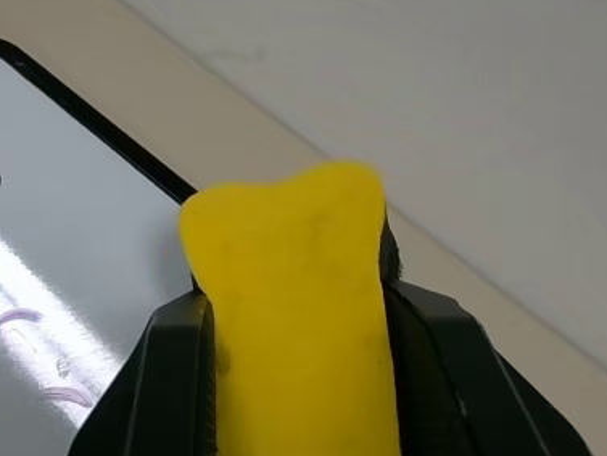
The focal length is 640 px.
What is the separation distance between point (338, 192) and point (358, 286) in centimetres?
1.8

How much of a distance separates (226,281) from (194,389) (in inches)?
1.12

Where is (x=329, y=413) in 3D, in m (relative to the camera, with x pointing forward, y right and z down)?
(0.082, 0.003, 0.024)

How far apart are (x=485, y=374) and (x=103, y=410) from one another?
0.043 m

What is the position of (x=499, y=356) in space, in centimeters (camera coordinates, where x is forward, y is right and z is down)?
(7.8, 2.3, 1.6)

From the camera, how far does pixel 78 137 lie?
13.6 centimetres

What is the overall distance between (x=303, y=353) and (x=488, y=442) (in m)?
0.029

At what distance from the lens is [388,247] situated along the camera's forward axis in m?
0.105

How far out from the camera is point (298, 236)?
100mm

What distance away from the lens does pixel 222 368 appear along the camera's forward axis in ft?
0.286

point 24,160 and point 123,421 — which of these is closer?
point 123,421

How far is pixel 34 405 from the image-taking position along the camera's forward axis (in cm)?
10.8

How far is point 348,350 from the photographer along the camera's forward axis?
87 millimetres

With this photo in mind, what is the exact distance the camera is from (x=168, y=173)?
0.137m

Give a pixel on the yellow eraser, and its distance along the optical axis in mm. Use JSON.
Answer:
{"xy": [301, 400], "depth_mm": 83}

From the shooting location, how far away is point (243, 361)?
0.087m
